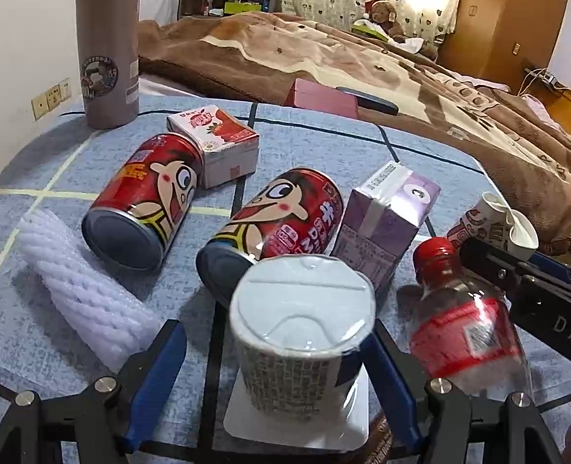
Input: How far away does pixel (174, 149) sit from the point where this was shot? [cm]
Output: 17.3 centimeters
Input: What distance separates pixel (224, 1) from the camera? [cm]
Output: 175.1 centimeters
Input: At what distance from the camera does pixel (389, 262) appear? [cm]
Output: 14.2 centimeters
